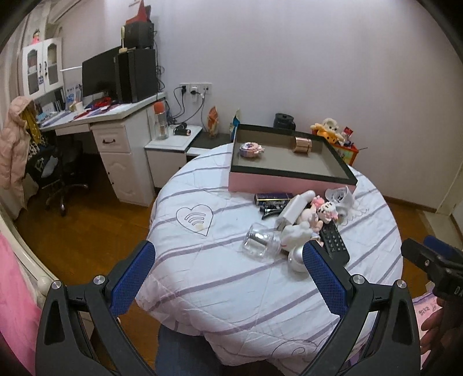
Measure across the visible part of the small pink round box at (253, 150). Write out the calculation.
Actual span ~ 6.3 cm
Edge pixels: (239, 150), (264, 150)
Span in pixels = 264 - 239 = 25 px
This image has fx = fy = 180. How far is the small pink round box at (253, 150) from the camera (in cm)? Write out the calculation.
Depth = focal length * actual span / span in pixels = 180 * 6.3 / 25 = 45.4 cm
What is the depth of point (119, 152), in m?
0.948
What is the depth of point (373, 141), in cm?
109.7
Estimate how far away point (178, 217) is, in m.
0.295
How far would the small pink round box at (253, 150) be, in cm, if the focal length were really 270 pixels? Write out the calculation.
Depth = focal length * actual span / span in pixels = 270 * 6.3 / 25 = 68.0 cm
